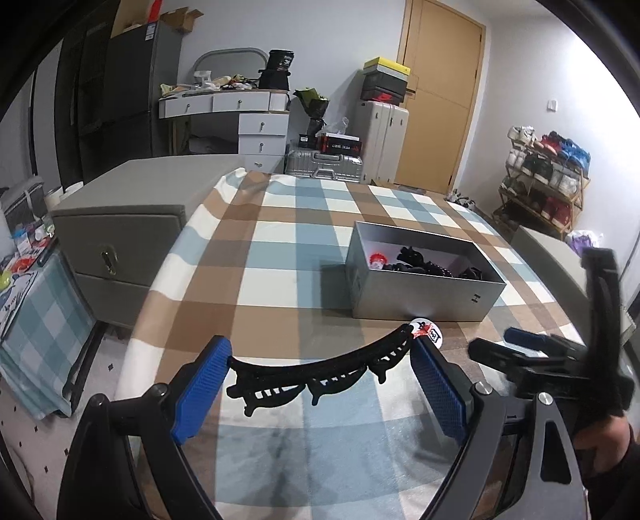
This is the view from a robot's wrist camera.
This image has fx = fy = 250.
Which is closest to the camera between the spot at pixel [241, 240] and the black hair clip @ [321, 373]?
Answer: black hair clip @ [321, 373]
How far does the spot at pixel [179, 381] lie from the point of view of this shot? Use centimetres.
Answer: 7.3
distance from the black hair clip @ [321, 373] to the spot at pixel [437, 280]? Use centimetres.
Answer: 17.2
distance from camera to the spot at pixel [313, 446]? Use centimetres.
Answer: 14.7
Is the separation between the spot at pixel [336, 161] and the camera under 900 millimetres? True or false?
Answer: false
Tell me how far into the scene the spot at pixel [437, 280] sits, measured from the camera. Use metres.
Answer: 0.223
